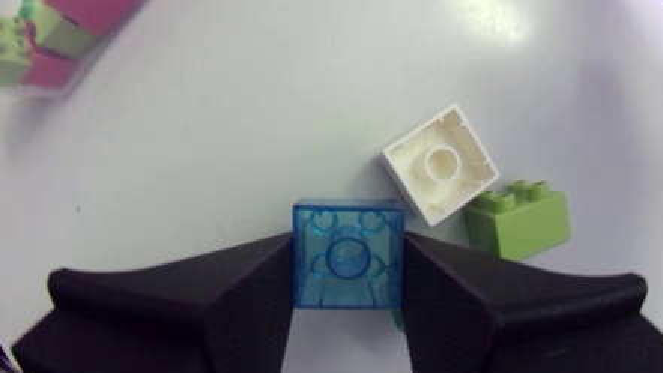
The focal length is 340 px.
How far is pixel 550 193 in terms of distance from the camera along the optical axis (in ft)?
0.35

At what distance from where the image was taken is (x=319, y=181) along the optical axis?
5.42 inches

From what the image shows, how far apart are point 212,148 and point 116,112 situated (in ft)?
0.19

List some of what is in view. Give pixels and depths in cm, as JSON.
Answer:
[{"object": "white brick", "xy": [441, 164], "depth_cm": 11.5}, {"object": "lime-green brick", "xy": [516, 220], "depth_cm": 10.5}, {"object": "translucent blue duplo brick", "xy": [349, 251], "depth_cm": 9.8}]

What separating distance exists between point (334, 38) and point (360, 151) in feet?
0.16

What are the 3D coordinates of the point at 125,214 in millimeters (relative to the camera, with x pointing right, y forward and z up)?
(-98, 142, -16)

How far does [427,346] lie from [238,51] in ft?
0.43

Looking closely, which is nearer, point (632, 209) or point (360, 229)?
point (360, 229)

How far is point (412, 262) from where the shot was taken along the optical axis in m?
0.09

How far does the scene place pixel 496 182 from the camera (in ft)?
0.44

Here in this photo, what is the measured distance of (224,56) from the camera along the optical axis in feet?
0.45

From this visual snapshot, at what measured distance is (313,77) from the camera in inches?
5.35

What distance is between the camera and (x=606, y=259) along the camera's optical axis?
13.4cm

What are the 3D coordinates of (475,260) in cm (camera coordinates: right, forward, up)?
(3.2, 7.1, -1.7)

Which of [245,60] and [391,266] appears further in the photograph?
[245,60]

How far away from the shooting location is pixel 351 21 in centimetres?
13.4

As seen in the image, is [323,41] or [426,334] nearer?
[426,334]

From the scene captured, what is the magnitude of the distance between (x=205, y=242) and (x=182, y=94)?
0.07m
